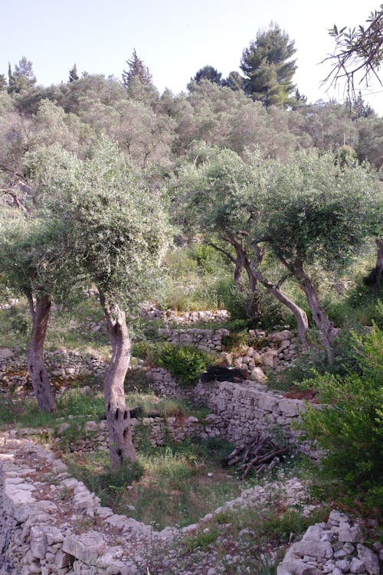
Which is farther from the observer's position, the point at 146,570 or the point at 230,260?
the point at 230,260

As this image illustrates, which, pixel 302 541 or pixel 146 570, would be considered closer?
pixel 302 541

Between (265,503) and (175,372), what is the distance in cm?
863

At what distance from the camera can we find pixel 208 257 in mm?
22875

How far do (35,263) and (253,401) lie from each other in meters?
6.58

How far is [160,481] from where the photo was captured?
30.6ft

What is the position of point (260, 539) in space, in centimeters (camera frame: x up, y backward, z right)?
(-306, -554, 84)

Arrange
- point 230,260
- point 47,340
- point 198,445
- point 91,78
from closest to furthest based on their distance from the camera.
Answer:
point 198,445 < point 47,340 < point 230,260 < point 91,78

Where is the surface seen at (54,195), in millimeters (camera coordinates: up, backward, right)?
(2014, -9992, -3012)

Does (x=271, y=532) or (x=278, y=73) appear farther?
(x=278, y=73)

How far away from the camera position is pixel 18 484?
8.54 meters

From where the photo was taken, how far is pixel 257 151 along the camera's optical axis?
57.8ft

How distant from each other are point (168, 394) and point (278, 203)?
23.2ft

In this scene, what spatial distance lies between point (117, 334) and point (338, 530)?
22.2ft

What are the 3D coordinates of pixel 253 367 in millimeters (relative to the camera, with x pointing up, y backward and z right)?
(-2639, -15109, 2043)

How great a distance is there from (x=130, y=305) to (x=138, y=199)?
7.68 feet

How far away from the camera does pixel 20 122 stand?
33000 mm

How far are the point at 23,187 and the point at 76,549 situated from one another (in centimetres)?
3068

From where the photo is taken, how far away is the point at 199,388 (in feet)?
48.0

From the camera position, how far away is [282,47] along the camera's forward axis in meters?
55.9

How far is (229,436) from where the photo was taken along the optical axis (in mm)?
12781

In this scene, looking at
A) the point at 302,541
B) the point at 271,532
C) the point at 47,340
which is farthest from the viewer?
the point at 47,340

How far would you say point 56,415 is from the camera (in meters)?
12.7
